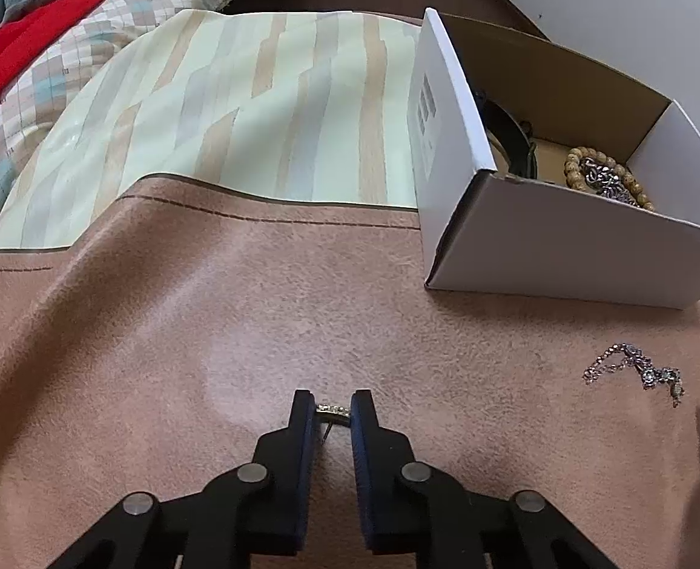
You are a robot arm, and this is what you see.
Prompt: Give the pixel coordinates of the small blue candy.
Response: I'd need a view that shows the small blue candy, and this one doesn't.

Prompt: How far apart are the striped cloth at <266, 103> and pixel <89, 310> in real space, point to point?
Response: The distance is about 126 millimeters.

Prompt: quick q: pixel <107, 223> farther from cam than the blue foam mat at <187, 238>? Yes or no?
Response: I can't spot any blue foam mat.

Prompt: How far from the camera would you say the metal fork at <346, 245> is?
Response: I can't tell, because I don't see any metal fork.

